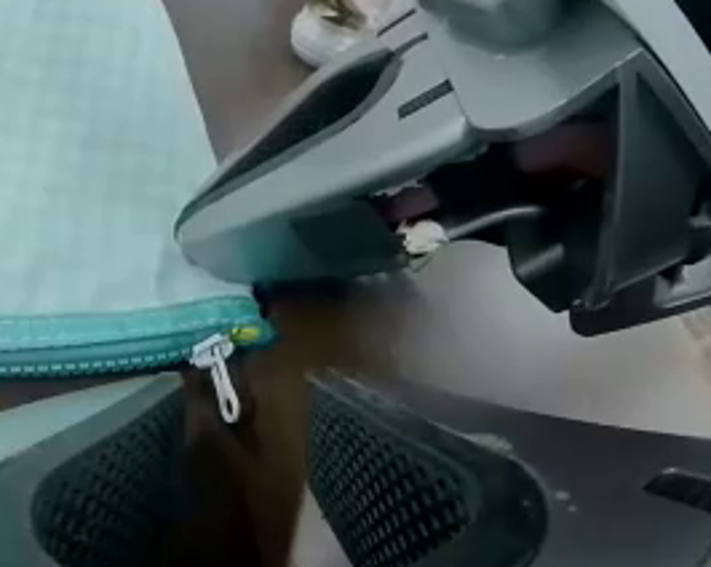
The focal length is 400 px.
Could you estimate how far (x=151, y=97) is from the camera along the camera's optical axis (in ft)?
0.464

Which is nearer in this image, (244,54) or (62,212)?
(62,212)

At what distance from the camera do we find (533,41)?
0.090 metres

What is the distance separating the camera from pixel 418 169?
104 mm

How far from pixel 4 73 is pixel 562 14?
188 millimetres

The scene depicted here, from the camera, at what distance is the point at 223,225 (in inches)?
4.97

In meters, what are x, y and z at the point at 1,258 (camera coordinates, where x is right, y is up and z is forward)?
(-0.109, 0.002, 0.096)

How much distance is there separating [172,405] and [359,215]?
7.1cm

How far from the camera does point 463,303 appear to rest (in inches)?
9.67

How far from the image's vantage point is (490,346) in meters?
0.236

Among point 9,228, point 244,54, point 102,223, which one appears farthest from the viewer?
point 244,54

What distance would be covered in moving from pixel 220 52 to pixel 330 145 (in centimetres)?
23.3

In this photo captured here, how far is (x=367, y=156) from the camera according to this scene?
0.348 ft

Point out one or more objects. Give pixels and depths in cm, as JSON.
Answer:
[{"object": "pale mint checked zipper pouch", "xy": [28, 137], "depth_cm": 10.8}]

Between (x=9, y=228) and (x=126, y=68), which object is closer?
(x=9, y=228)

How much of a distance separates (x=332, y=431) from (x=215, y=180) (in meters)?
0.096

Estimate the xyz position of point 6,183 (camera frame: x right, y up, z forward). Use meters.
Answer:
(-0.118, 0.029, 0.101)

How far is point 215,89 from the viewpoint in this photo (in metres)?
0.236
